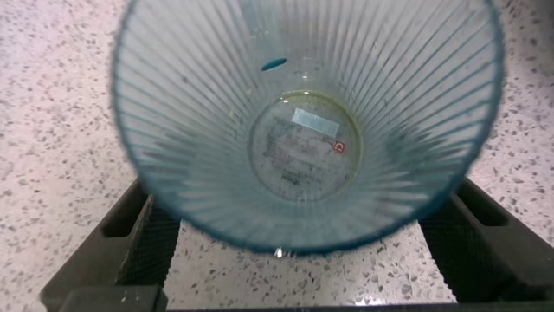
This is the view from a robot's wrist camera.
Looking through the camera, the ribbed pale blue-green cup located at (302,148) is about 160mm away.
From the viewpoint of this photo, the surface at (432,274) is 144mm away.
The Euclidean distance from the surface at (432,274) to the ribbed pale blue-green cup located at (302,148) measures 94mm.
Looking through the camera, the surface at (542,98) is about 152mm away.
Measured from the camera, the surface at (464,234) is 80mm away.
